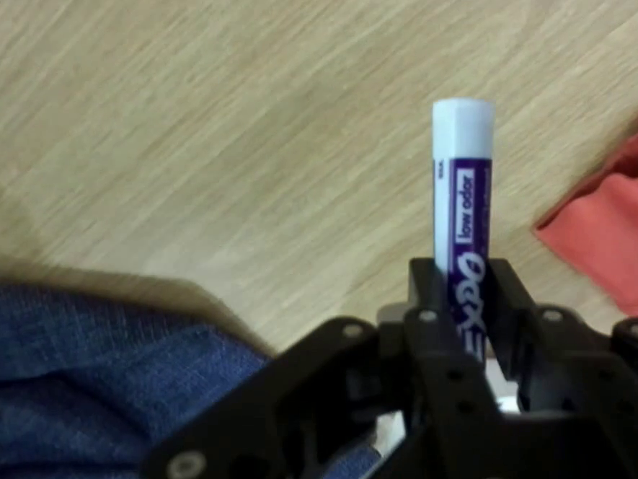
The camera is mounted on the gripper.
(1) Give the depth of the spot at pixel (112, 427) relative to the camera. In millimeters, please. Answer in JSON.
Solution: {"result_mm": 310}
(2) Using depth, how far is the spot at pixel (178, 175) from the spot at pixel (269, 139) in millimeters? Answer in JSON.
Solution: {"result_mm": 50}
(3) Does the camera see the spot at pixel (35, 305) at a greater distance than the spot at pixel (480, 110)? Answer in JSON.
Solution: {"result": true}
